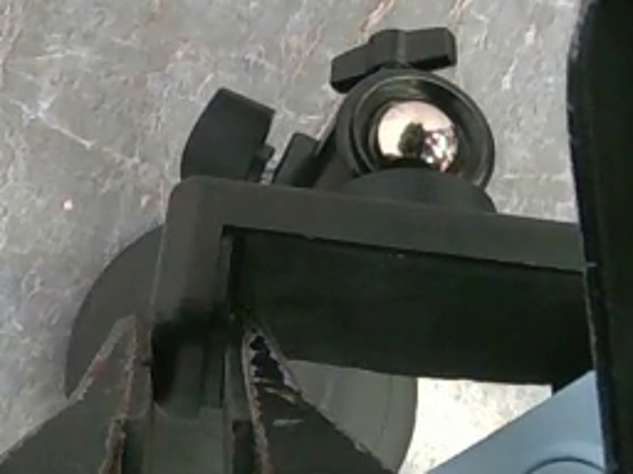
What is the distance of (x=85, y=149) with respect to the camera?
32.9 cm

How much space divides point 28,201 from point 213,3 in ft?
0.329

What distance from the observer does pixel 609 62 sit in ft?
0.269

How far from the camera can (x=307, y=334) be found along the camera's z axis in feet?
0.502

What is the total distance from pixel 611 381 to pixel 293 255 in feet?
0.183

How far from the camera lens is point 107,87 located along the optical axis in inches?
13.24

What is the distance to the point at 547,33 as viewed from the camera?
0.381m

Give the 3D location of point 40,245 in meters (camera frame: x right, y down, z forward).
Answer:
(-0.093, 0.003, 0.318)

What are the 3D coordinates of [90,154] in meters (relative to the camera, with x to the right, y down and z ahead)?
(-0.079, -0.029, 0.330)

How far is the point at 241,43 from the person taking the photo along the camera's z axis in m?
0.352

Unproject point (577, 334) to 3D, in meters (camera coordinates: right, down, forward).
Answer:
(0.039, 0.015, 0.151)

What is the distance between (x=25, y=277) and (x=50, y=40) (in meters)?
0.086

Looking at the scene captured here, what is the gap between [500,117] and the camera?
0.368m

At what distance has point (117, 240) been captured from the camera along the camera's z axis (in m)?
0.325

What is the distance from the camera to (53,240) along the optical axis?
32.0 cm

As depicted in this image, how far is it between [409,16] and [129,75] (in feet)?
0.355
